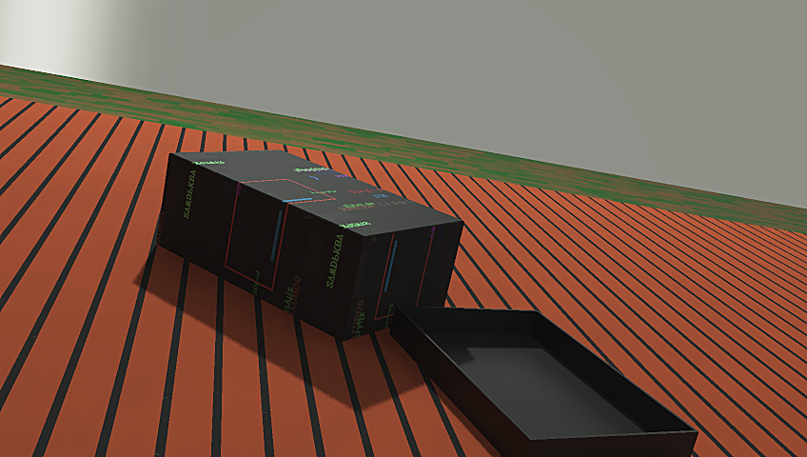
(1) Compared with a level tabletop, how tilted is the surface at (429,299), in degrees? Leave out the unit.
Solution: 90
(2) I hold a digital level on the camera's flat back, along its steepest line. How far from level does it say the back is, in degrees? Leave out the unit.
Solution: 75
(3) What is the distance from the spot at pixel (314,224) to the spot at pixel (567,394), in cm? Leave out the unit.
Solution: 17.6
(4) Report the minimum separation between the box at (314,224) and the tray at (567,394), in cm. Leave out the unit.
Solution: 0.5
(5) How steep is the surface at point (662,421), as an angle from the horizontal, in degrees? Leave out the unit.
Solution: 90
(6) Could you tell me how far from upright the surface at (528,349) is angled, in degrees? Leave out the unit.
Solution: 90
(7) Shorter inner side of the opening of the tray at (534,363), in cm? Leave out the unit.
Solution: 10.2
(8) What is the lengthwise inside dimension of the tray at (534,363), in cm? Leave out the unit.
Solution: 15.0
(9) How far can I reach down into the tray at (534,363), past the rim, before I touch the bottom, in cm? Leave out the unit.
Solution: 1.7
